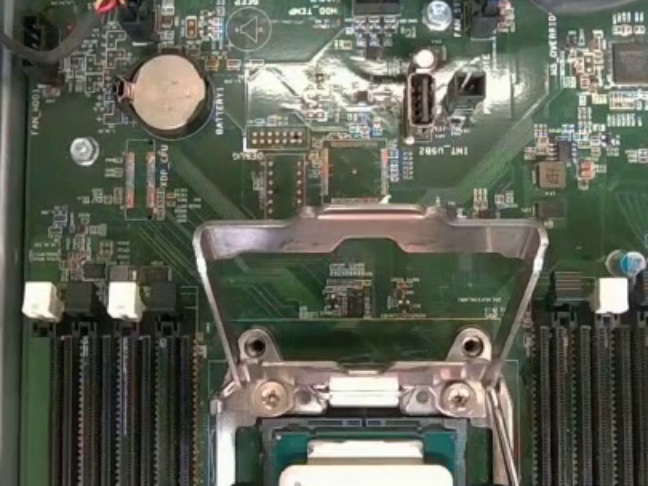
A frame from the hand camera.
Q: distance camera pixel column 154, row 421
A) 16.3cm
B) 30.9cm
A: A) 16.3cm
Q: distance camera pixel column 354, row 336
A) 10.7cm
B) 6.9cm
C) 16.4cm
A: C) 16.4cm
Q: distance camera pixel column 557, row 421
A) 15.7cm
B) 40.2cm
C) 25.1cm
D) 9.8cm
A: A) 15.7cm
